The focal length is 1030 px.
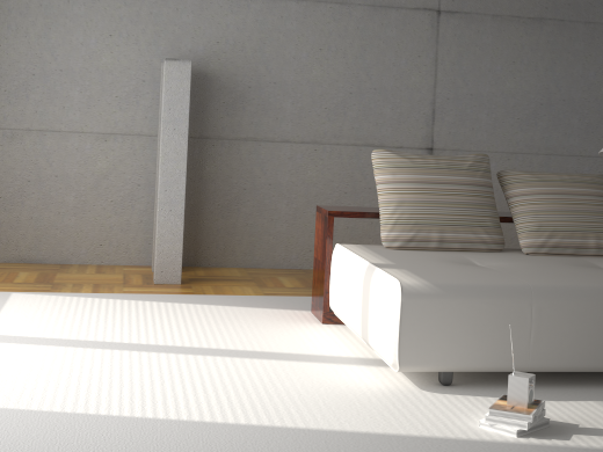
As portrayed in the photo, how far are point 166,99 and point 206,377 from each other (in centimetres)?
310

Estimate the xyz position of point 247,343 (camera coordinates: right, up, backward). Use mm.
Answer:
(-301, -658, -5857)

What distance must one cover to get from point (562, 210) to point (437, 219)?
32.2 inches

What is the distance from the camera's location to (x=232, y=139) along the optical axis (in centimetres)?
869

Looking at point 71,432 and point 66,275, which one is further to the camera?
point 66,275

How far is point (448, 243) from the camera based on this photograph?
625cm

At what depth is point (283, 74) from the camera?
28.5 ft

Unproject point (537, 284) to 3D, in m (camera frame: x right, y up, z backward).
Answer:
(1.17, -0.29, -5.09)

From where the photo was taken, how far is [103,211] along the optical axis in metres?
8.58

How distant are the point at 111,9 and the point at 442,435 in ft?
17.5

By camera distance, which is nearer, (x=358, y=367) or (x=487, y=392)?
(x=487, y=392)

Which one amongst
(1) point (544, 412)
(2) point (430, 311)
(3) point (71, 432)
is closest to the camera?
(3) point (71, 432)

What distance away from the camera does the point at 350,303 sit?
5.86 metres

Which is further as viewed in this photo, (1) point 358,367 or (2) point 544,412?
(1) point 358,367

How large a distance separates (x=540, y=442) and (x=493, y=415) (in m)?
0.23

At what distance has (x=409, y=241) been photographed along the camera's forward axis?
620 centimetres

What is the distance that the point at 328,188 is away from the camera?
8.87 m

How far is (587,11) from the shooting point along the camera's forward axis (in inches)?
358

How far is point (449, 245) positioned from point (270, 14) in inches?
129

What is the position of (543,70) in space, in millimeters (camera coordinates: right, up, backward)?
(2180, 1404, -9090)

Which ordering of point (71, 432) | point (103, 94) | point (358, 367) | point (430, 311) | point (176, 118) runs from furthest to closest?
1. point (103, 94)
2. point (176, 118)
3. point (358, 367)
4. point (430, 311)
5. point (71, 432)

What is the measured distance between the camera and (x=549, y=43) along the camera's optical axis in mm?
9078

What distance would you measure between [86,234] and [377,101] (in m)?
2.71
